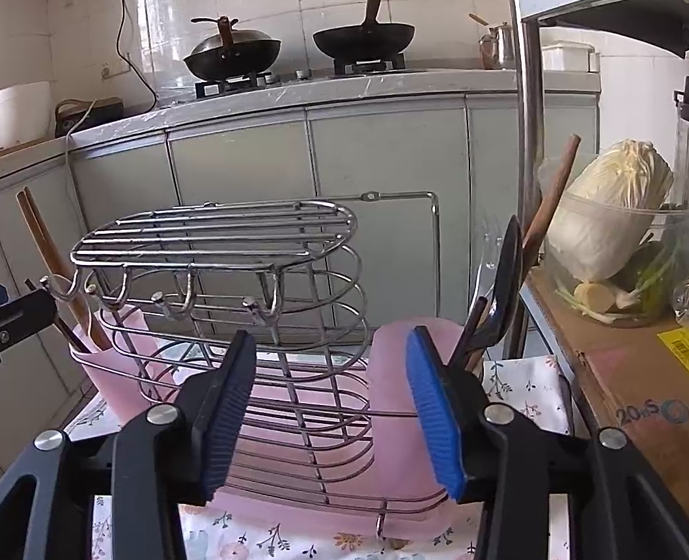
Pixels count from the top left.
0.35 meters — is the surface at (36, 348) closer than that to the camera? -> No.
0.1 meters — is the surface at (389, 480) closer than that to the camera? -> No.
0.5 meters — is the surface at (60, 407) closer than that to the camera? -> No.
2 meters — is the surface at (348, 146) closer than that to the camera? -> Yes.
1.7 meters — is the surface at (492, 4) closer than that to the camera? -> Yes.
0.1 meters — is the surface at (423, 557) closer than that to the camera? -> No.
